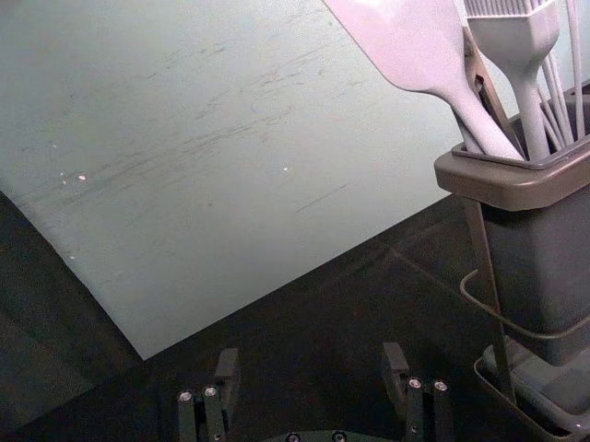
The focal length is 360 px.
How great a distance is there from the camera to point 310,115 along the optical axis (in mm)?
688

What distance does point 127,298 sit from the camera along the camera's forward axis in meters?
0.678

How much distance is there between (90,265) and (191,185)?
8.91 inches

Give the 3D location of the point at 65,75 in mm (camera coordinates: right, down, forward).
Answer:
(-350, -213, 545)

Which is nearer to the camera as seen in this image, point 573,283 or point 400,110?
point 573,283

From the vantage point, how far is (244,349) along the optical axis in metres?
0.367

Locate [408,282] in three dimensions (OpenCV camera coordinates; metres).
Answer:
(0.113, 0.067, 0.365)

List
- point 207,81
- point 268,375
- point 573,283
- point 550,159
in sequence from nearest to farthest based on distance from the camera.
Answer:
point 550,159, point 573,283, point 268,375, point 207,81

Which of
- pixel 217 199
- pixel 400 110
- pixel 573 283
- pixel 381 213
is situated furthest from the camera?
pixel 381 213

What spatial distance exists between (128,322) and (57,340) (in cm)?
13.0

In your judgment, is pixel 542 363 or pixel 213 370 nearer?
pixel 542 363

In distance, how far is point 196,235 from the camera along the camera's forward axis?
68.5 cm

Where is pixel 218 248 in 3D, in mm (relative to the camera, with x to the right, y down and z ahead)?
(-151, 64, 707)

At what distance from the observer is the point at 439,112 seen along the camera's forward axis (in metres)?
0.780

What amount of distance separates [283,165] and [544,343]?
1.852 ft

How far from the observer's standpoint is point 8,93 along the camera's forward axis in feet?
1.740

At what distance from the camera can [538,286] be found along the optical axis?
0.165 meters

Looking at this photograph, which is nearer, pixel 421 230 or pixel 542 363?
pixel 542 363

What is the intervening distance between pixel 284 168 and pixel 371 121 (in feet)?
0.673

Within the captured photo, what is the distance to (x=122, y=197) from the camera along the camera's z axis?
0.623m

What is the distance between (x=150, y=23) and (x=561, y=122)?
588 millimetres

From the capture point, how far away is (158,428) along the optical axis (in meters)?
0.319

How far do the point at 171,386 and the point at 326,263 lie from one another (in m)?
0.210
